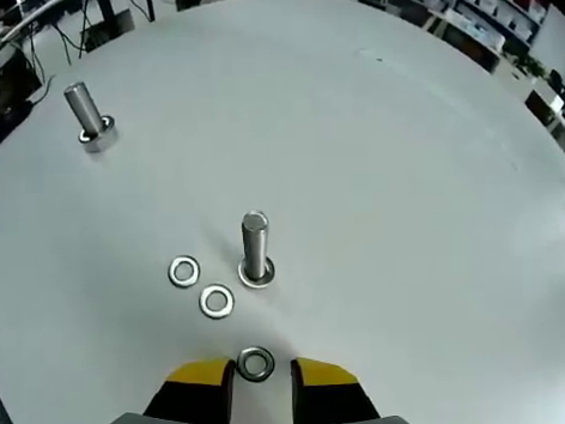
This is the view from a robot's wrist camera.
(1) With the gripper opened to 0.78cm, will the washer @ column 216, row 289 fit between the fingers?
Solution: No.
